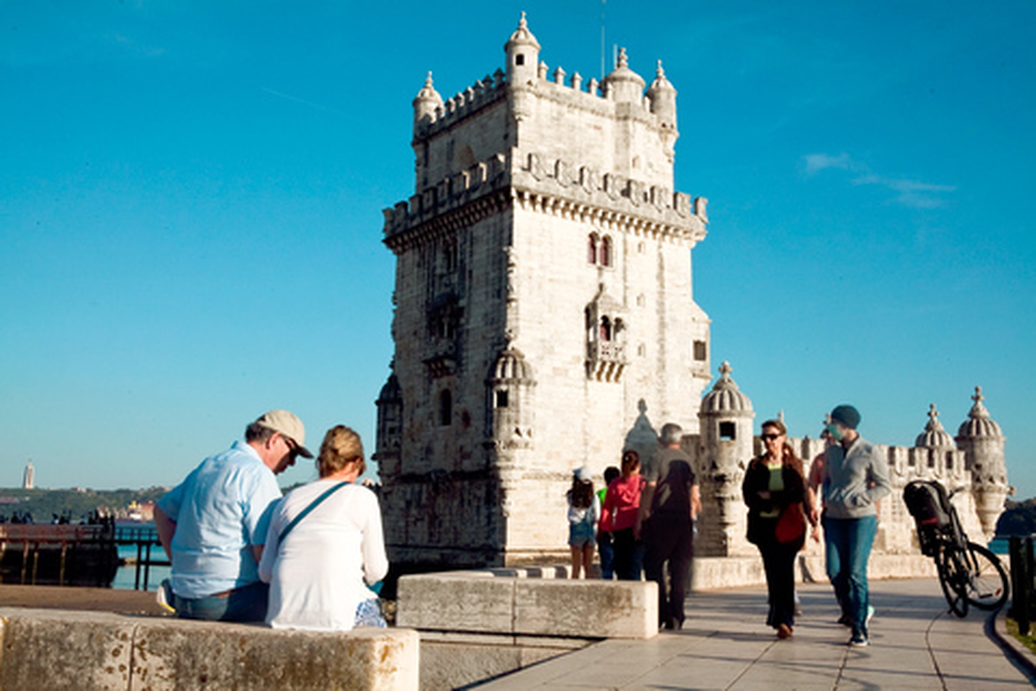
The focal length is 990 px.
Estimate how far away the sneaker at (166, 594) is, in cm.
687.5
